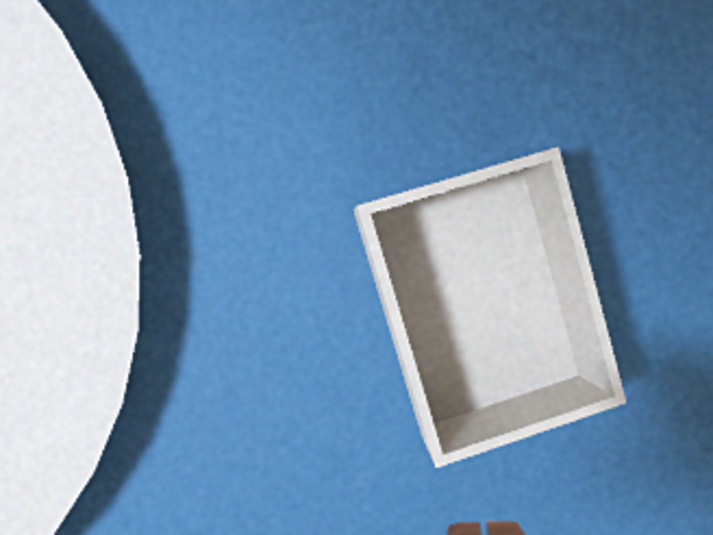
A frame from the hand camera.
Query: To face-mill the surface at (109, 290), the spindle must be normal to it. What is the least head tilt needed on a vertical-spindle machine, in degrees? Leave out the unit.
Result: 19
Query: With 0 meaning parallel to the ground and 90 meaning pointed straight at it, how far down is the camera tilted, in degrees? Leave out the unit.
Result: 86
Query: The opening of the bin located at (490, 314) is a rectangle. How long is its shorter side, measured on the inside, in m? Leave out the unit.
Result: 0.059
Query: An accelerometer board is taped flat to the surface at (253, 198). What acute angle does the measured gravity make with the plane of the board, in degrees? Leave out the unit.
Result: 90
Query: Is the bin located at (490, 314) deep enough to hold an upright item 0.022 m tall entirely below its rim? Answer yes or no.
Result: yes
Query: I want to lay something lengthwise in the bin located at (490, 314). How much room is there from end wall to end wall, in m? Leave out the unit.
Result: 0.079
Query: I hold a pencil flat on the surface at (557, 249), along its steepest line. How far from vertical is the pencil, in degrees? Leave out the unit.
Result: 0
